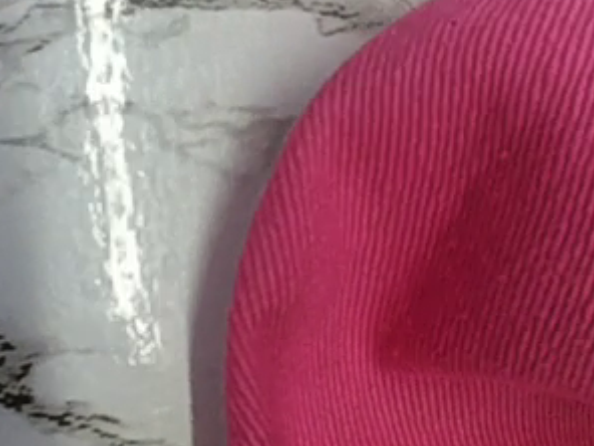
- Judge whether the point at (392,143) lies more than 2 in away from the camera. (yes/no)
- yes
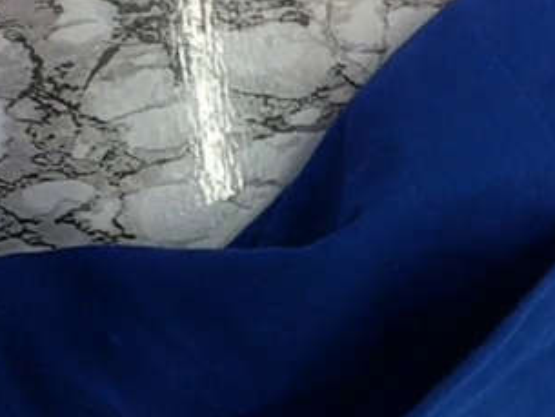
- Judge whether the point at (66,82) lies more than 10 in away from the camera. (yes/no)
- no
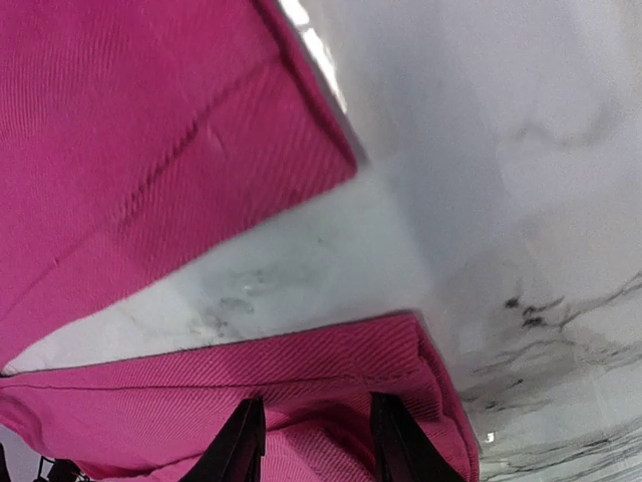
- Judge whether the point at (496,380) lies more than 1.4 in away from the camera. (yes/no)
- yes
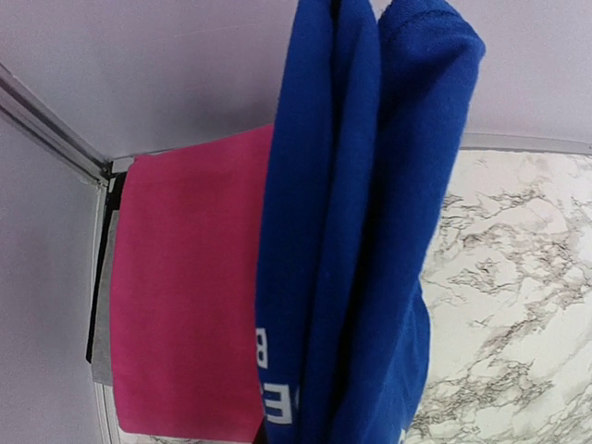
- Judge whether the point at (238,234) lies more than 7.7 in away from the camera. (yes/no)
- yes
